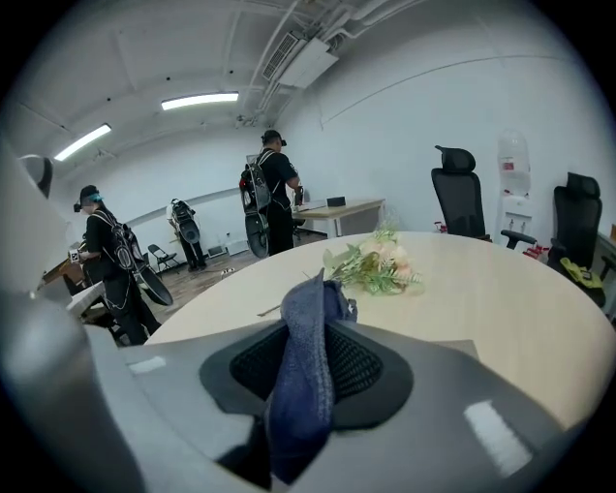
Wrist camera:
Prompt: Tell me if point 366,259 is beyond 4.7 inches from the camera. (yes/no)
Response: Yes.

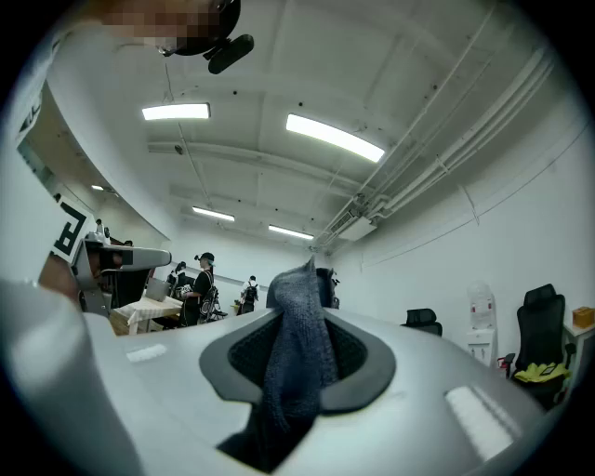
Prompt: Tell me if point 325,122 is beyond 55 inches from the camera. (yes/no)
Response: Yes.

